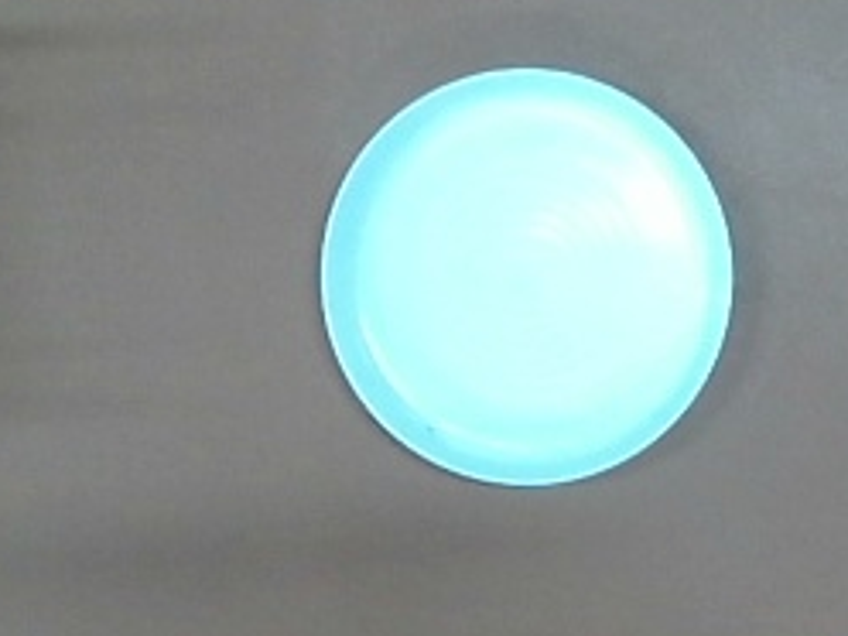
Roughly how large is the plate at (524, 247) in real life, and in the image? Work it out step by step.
Real size ≈ 18.8 cm
Edge pixels: (526, 70), (526, 483)
Size in pixels = 483 - 70 = 413 px
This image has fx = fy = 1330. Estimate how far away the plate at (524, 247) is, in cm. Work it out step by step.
Distance = focal length × real size / size in pixels = 1330 × 18.8 / 413 = 60.5 cm
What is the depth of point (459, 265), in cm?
61.3
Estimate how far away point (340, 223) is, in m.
0.604
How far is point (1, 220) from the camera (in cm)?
61.5
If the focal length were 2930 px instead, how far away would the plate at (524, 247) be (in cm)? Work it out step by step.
Distance = focal length × real size / size in pixels = 2930 × 18.8 / 413 = 133.4 cm
